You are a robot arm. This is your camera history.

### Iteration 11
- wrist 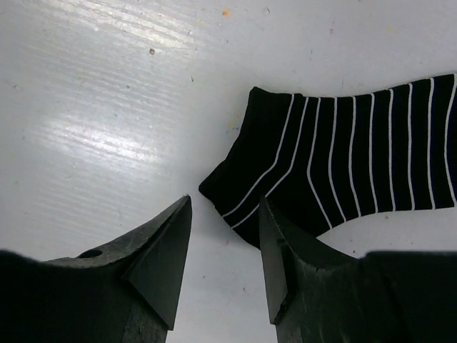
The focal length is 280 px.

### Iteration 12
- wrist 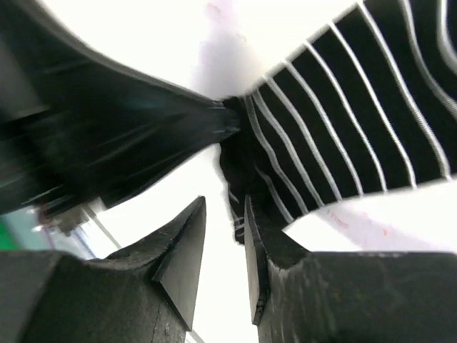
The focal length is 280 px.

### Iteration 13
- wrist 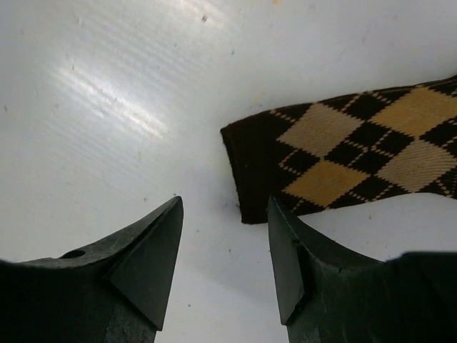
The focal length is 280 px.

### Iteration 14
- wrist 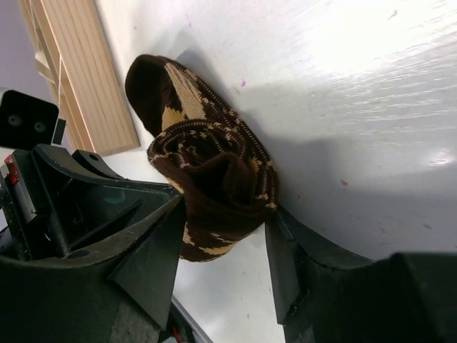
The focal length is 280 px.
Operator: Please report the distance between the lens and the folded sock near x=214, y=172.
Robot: 0.121 m
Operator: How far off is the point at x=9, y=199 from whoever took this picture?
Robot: 0.172 m
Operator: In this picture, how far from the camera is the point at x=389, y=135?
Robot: 0.086 m
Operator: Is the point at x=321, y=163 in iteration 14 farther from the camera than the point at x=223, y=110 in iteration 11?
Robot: No
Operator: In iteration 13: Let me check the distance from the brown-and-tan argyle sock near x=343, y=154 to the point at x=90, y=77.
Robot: 0.167 m
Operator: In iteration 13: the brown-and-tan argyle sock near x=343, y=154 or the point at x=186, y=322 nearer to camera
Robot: The brown-and-tan argyle sock near x=343, y=154
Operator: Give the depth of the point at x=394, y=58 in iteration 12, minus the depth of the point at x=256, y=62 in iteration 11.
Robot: -0.034 m
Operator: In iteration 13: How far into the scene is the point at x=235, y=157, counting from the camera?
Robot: 0.185 m
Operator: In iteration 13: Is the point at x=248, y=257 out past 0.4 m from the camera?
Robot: No
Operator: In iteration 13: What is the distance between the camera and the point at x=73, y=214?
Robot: 0.206 m
